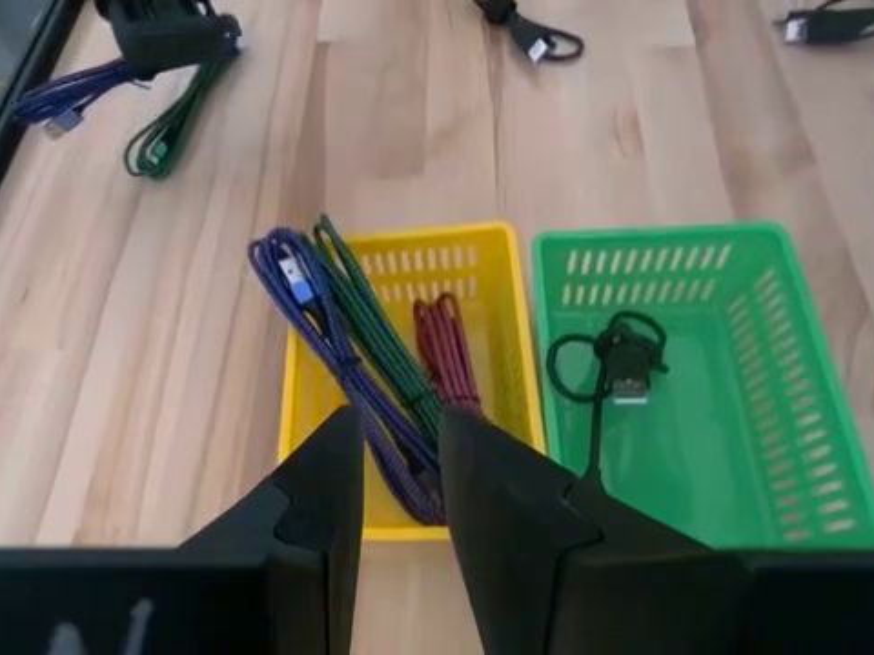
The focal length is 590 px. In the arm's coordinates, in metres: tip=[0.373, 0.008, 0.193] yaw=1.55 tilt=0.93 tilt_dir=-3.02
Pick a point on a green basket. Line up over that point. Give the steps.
Green basket: at (732, 457)
Spot straight below the gripper: (455, 600)
Offset right in the image ≈ 0.137 m
Offset up in the image ≈ 0.057 m
Image right, in the arm's axes = (cos(yaw), sin(yaw)) = (cos(1.55), sin(1.55)) = (0.021, 1.000)
Image up, in the arm's axes = (-sin(yaw), cos(yaw)) = (-1.000, 0.021)
Move = offset right * image right + offset up * image up = 0.137 * (0.021, 1.000) + 0.057 * (-1.000, 0.021) = (-0.054, 0.138) m
New position = tip + move = (0.373, 0.008) + (-0.054, 0.138) = (0.319, 0.146) m
Length of the move = sqrt((-0.054)^2 + 0.138^2) = 0.148 m
Lined up before moving (within 0.02 m)? 0.148 >= 0.02, so no
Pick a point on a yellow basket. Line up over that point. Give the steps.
Yellow basket: at (461, 261)
Spot straight below the gripper: (455, 600)
Offset right in the image ≈ 0.021 m
Offset up in the image ≈ 0.153 m
Image right, in the arm's axes = (cos(yaw), sin(yaw)) = (cos(1.55), sin(1.55)) = (0.021, 1.000)
Image up, in the arm's axes = (-sin(yaw), cos(yaw)) = (-1.000, 0.021)
Move = offset right * image right + offset up * image up = 0.021 * (0.021, 1.000) + 0.153 * (-1.000, 0.021) = (-0.153, 0.024) m
New position = tip + move = (0.373, 0.008) + (-0.153, 0.024) = (0.220, 0.032) m
Length of the move = sqrt((-0.153)^2 + 0.024^2) = 0.155 m
Lined up before moving (within 0.02 m)? 0.155 >= 0.02, so no
